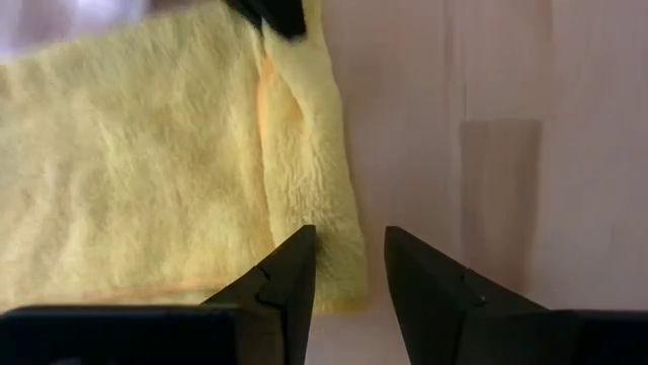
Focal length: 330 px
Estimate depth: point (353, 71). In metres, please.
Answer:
Looks like 0.150 m.
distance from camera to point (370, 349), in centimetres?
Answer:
Somewhere near 12.7 cm.
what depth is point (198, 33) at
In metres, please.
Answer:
Estimated at 0.149 m.
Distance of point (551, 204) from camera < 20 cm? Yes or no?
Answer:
yes
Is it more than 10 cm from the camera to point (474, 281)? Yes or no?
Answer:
no
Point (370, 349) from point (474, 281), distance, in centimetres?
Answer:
Somewhere around 7.4 cm.
